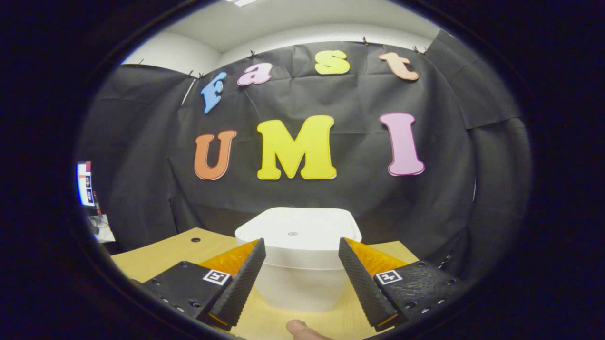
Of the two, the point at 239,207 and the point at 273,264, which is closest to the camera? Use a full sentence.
Between the point at 273,264 and the point at 239,207, the nearer to the camera turns out to be the point at 273,264.
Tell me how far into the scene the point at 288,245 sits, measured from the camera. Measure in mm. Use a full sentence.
The camera is separated from the point at 288,245 by 178 mm.
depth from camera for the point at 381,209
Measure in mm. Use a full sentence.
From the lens, the point at 381,209 is about 540 mm away.
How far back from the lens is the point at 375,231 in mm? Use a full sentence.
The range from the camera to the point at 375,231 is 557 mm.
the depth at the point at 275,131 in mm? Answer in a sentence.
The camera's distance to the point at 275,131 comes out to 667 mm.
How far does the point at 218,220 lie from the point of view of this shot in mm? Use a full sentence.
The point at 218,220 lies at roughly 696 mm from the camera.
